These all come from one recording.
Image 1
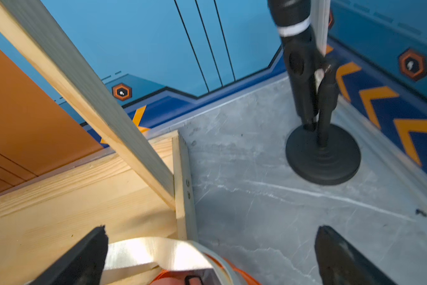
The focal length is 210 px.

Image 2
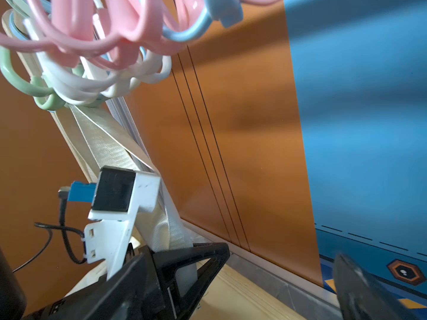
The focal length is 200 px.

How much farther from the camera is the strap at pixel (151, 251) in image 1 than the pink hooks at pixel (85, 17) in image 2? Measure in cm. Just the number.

18.3

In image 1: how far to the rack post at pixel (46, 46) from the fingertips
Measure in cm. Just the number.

18.7

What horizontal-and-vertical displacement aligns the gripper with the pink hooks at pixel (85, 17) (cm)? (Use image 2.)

7.5 to the left and 9.8 up

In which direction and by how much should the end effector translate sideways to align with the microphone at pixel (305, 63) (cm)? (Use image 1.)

11.2 to the right

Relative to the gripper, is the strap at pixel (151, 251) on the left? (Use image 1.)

Yes

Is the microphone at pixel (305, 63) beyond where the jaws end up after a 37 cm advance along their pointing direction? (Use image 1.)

No

